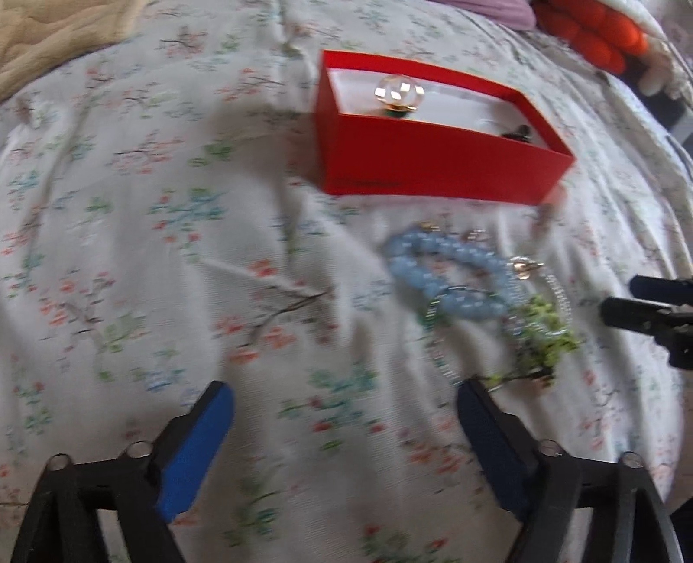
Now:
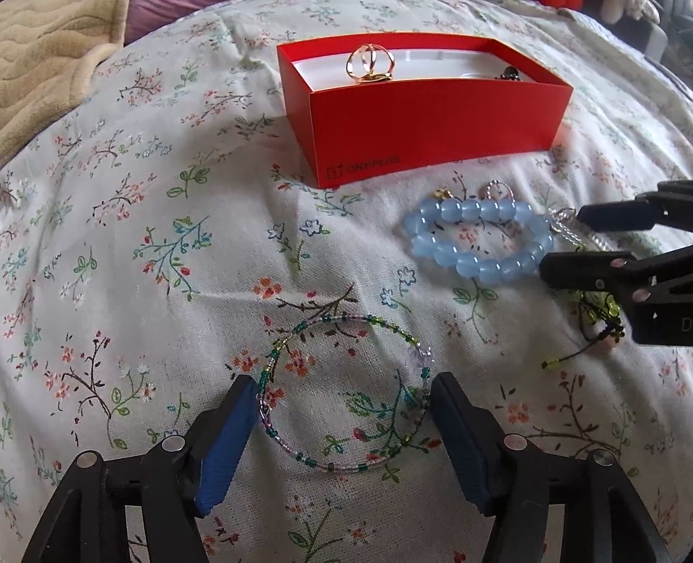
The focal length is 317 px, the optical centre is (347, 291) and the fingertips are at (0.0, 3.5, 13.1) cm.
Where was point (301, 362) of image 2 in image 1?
[277, 337]
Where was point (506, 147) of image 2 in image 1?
[499, 196]
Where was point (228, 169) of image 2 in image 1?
[250, 153]
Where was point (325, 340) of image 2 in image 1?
[302, 324]
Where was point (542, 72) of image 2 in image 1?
[553, 135]
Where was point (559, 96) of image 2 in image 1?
[560, 164]
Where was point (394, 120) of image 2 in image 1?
[406, 153]
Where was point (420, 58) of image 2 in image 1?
[447, 94]
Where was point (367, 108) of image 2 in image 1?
[384, 139]
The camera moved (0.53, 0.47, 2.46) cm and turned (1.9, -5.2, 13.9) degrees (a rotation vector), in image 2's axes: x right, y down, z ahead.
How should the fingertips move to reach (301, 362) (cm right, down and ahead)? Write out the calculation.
In image 1: (277, 337)
Lens distortion: small
Corrected for the turn = (277, 337) rotated by (-1.9, 5.2, -13.9) degrees = (320, 359)
Parallax in x = 320 - 301 = 19 px
Pixels from centre = 320 - 347 = -27 px
Depth = (focal length * move right - pixels from centre * move ahead) / parallax = (317 * 0.53 - (-27) * 2.46) / 19 = (168.01 - (-66.42)) / 19 = 234.43 / 19 = 12.3 cm
Right of the camera = (x - centre x) * depth / focal length = (301 - 347) * 12.3 / 317 = -1.8 cm
Down from the camera = (y - centre y) * depth / focal length = (362 - 291) * 12.3 / 317 = 2.8 cm
From the fingertips = (right, down, depth) - fingertips = (-1.8, 2.8, 12.3) - (0.0, 3.5, 13.1) = (-1.8, -0.7, -0.8) cm
Between the fingers? yes
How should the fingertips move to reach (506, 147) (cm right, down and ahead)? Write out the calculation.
In image 1: (499, 196)
Lens distortion: too large to triangulate
Estimated depth ≈ 17.3 cm
Right of the camera ≈ 10.5 cm
Down from the camera ≈ -9.5 cm
From the fingertips = (right, down, depth) - fingertips = (10.5, -9.5, 17.3) - (0.0, 3.5, 13.1) = (10.5, -13.0, 4.2) cm
Between the fingers? no
